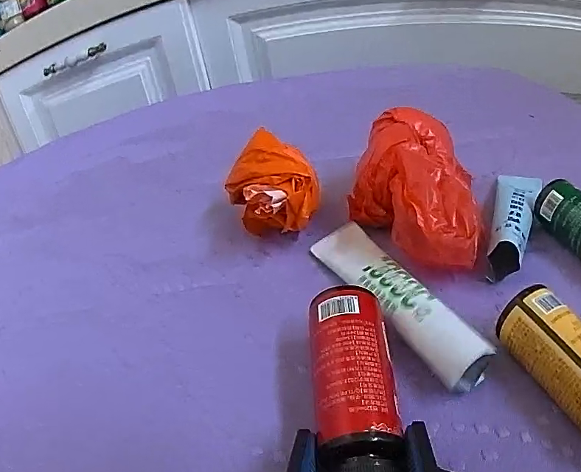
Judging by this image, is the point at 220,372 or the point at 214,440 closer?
the point at 214,440

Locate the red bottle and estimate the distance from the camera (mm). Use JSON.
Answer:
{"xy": [354, 367], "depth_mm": 117}

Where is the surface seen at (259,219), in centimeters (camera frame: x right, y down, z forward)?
(-1.3, -0.7, 19.7)

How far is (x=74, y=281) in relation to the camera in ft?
0.736

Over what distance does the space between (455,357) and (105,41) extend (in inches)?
27.73

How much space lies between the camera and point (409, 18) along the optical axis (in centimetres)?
59.3

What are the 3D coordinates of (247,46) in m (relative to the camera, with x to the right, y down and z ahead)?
(-0.072, -0.288, 0.644)

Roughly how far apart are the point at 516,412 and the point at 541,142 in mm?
194

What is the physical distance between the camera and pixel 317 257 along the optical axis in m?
0.193

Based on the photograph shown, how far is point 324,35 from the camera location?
62.3 cm

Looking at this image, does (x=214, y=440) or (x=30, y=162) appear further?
(x=30, y=162)

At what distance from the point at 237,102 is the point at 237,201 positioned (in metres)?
0.203

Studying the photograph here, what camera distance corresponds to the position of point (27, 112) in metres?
0.693

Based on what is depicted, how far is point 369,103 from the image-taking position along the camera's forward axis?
1.099ft

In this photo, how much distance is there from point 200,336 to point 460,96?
0.272m

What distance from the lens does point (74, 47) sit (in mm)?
628

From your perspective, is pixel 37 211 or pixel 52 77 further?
pixel 52 77

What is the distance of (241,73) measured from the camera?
671 mm
